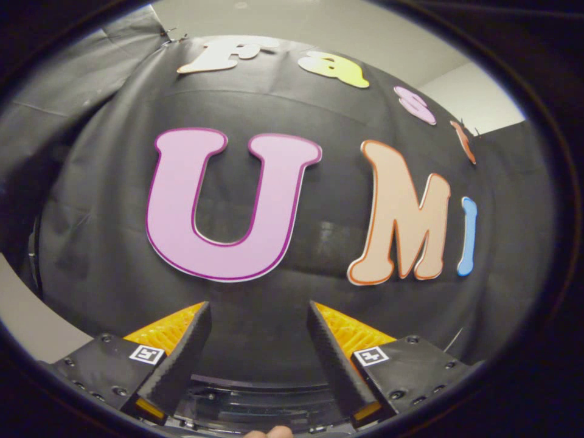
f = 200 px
<question>What's the range from the camera to the black cloth booth wall at (116, 255)? (Unit: cm)</question>
<answer>26.9 cm</answer>
<question>What's the range from the camera to the spot at (348, 233)? (Unit: cm)</question>
<answer>35.0 cm</answer>
<question>What's the range from the camera to the spot at (140, 157)? (Unit: cm)</question>
<answer>30.0 cm</answer>
<question>What's the range from the camera to the spot at (202, 162)? (Unit: cm)</question>
<answer>31.4 cm</answer>
<question>What's the range from the camera to the spot at (143, 345)? (Unit: cm)</question>
<answer>5.3 cm</answer>
<question>What's the range from the camera to the spot at (232, 154)? (Unit: cm)</question>
<answer>32.5 cm</answer>
